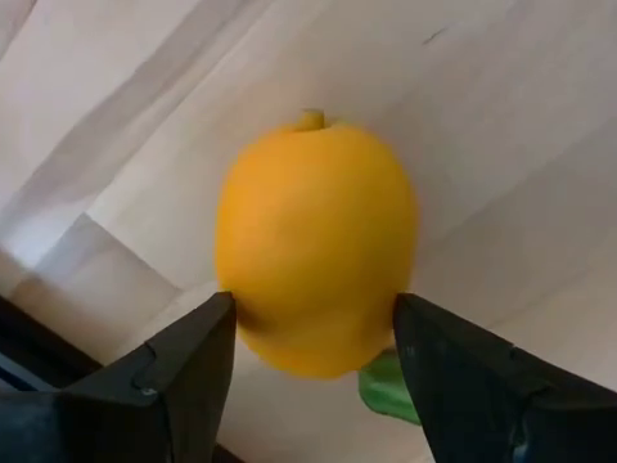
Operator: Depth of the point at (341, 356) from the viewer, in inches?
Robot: 4.4 in from the camera.
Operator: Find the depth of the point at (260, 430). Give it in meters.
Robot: Maybe 0.194 m.
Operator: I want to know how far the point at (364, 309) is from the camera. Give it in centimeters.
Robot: I'd say 10.7 cm.
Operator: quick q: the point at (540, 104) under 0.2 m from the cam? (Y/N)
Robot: Y
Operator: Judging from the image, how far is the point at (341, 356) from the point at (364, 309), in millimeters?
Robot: Estimated: 15 mm.
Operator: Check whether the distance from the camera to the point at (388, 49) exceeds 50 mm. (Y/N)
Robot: Y
